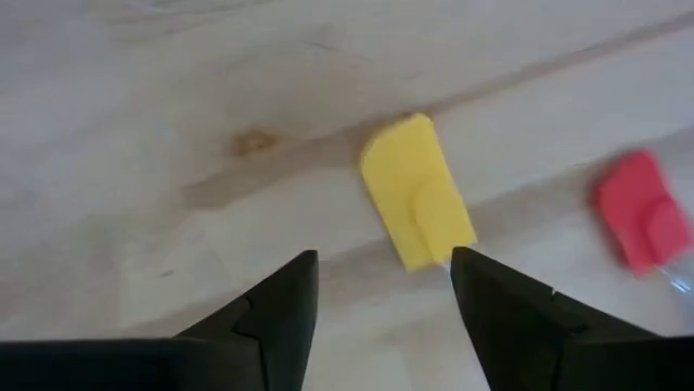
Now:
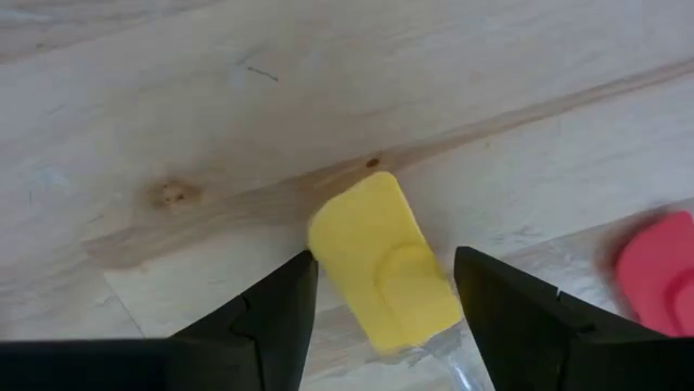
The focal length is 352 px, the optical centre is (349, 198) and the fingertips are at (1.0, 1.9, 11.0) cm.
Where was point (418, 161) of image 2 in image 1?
[442, 112]
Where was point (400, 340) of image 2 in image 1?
[431, 258]
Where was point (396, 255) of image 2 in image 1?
[426, 187]
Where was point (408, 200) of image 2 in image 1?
[439, 139]
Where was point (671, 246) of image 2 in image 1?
[637, 180]
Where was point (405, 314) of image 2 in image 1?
[434, 236]
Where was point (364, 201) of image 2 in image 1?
[405, 141]
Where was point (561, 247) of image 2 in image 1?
[552, 185]
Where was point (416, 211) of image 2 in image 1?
[444, 149]
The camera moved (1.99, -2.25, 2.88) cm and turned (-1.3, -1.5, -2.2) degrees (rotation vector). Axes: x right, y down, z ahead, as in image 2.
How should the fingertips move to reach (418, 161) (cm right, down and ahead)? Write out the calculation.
Match in image 1: (442, 112)
Lens distortion: small
Without the rotation = (442, 112) rotated by (1.3, 1.5, 2.2) degrees = (456, 107)
Disparity in y = 107 - 161 = -54 px
Pixels from centre = 107 - 198 = -91 px
Depth = (focal length * move down - pixels from centre * move ahead) / disparity = (352 * (-2.25) - (-91) * 2.88) / (-54) = (-792 - (-262.08)) / (-54) = -529.92 / (-54) = 9.8 cm
Right of the camera = (x - centre x) * depth / focal length = (418 - 349) * 9.8 / 352 = 1.9 cm
Down from the camera = (y - centre y) * depth / focal length = (161 - 198) * 9.8 / 352 = -1.0 cm
From the fingertips = (right, down, depth) - fingertips = (1.9, -1.0, 9.8) - (1.0, 1.9, 11.0) = (0.9, -2.9, -1.2) cm
Between the fingers? no
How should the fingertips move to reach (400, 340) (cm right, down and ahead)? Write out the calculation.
Match in image 1: (431, 258)
Lens distortion: small
Without the rotation = (431, 258) rotated by (1.3, 1.5, 2.2) degrees = (438, 253)
Disparity in y = 253 - 340 = -87 px
Pixels from centre = 253 - 198 = 55 px
Depth = (focal length * move down - pixels from centre * move ahead) / disparity = (352 * (-2.25) - 55 * 2.88) / (-87) = (-792 - 158.4) / (-87) = -950.4 / (-87) = 10.9 cm
Right of the camera = (x - centre x) * depth / focal length = (400 - 349) * 10.9 / 352 = 1.6 cm
Down from the camera = (y - centre y) * depth / focal length = (340 - 198) * 10.9 / 352 = 4.4 cm
From the fingertips = (right, down, depth) - fingertips = (1.6, 4.4, 10.9) - (1.0, 1.9, 11.0) = (0.6, 2.5, -0.1) cm
Between the fingers? no
